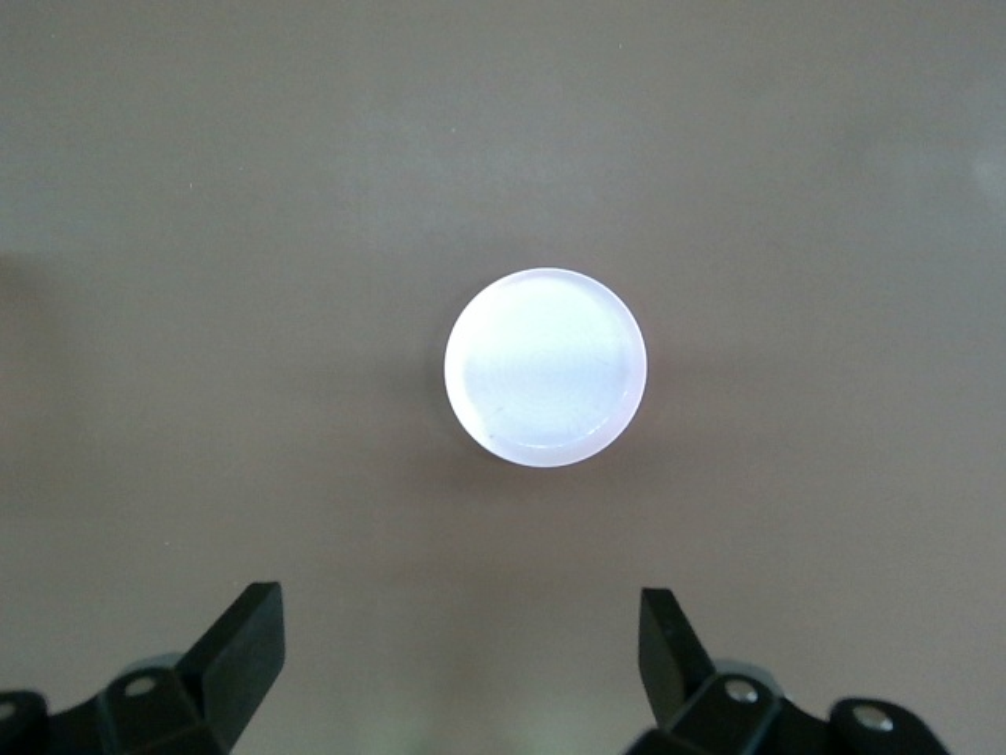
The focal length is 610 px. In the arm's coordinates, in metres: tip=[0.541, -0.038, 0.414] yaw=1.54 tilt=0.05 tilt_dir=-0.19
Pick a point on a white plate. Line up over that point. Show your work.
White plate: pixel (546, 367)
Spot straight below the gripper: (494, 370)
Offset right in the picture ≈ 0.048 m
Offset up in the picture ≈ 0.002 m
Picture right, in the arm's axes = (cos(yaw), sin(yaw)) = (cos(1.54), sin(1.54)) = (0.031, 1.000)
Picture up, in the arm's axes = (-sin(yaw), cos(yaw)) = (-1.000, 0.031)
Move = offset right * picture right + offset up * picture up = 0.048 * (0.031, 1.000) + 0.002 * (-1.000, 0.031) = (-0.001, 0.048) m
Target = tip + move = (0.541, -0.038) + (-0.001, 0.048) = (0.540, 0.010) m
Length of the move = sqrt((-0.001)^2 + 0.048^2) = 0.048 m
Lined up already (within 0.02 m)? 0.048 >= 0.02, so no
